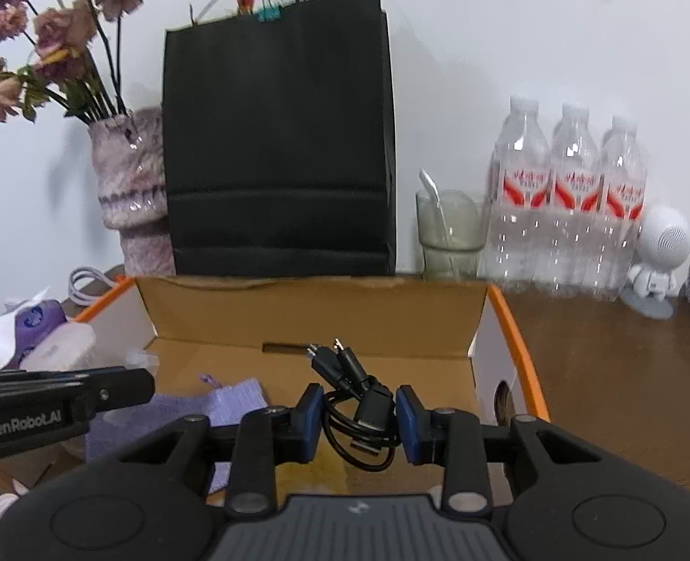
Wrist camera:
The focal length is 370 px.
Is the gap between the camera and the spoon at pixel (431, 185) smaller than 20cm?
No
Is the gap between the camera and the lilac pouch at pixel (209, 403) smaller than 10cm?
No
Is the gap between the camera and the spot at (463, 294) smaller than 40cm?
Yes
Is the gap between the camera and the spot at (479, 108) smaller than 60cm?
Yes
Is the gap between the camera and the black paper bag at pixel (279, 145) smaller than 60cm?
Yes
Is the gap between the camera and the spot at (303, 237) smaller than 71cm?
Yes
